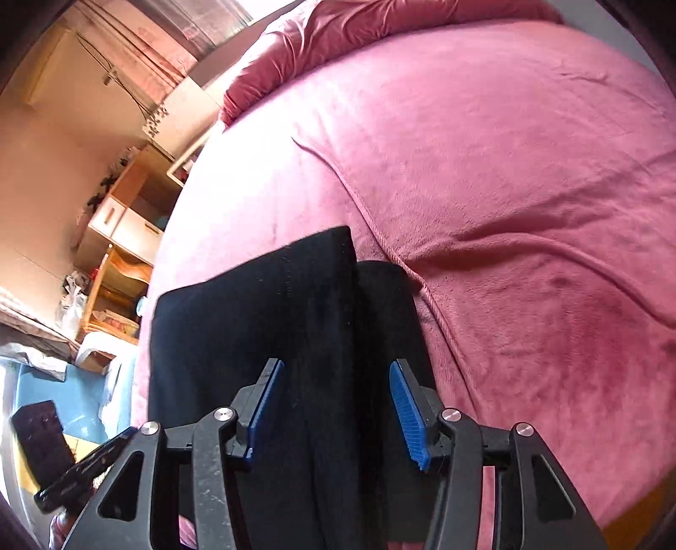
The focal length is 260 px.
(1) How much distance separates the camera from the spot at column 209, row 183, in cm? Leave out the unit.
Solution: 54.1
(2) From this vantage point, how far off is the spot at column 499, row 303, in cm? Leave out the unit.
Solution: 15.4
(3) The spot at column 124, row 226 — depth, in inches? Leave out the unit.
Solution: 45.2
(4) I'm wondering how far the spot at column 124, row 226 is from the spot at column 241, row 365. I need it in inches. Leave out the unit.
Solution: 64.4
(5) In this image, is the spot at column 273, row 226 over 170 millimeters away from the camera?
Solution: Yes.
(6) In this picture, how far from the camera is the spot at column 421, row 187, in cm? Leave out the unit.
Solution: 21.4
